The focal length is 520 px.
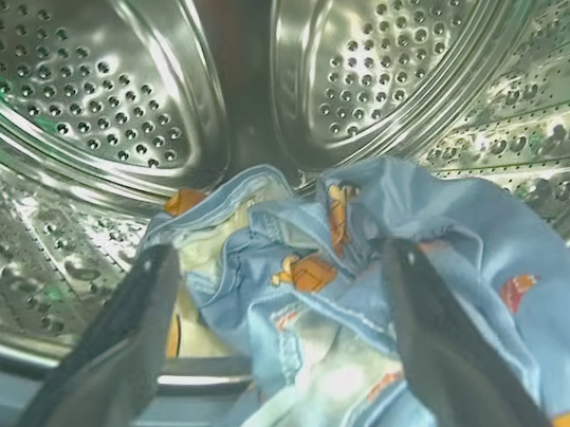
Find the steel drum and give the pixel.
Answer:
(42,38)

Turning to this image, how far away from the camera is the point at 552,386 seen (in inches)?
5.55

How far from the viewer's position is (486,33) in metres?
0.39

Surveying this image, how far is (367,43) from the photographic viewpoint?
41.3cm

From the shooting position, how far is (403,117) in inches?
17.24

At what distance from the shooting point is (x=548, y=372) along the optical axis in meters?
0.14

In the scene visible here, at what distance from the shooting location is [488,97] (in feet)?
1.29

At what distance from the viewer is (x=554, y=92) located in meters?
0.35
